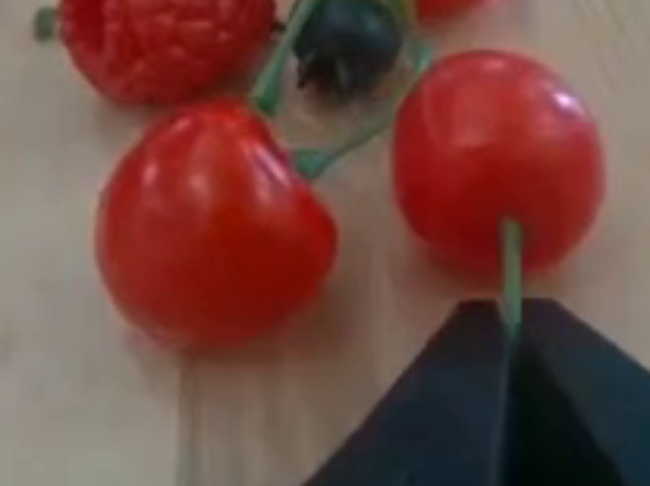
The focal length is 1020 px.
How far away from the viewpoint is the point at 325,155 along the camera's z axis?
0.13 metres

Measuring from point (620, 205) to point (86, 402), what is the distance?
0.216 ft

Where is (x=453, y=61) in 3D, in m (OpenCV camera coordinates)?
(0.015, -0.021, 0.114)

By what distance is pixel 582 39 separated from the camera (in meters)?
0.14

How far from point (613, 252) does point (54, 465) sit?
0.07 metres

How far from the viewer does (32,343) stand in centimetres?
11.6

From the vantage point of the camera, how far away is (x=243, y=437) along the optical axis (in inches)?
4.26

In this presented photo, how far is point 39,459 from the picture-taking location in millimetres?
108

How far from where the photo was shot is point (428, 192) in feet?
0.36

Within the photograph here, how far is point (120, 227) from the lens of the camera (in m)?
0.11

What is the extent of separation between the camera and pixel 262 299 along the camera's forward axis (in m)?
0.11

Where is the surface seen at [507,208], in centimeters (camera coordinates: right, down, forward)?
(2.0, -0.4, 10.7)

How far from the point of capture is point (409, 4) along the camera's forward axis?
0.13m

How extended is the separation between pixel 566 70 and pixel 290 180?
0.167 ft

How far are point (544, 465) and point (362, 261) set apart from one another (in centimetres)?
4.1

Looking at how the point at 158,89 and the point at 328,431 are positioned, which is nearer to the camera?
the point at 328,431

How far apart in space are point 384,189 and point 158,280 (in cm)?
3.4

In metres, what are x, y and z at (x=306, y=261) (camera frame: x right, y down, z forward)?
(-0.002, 0.002, 0.106)
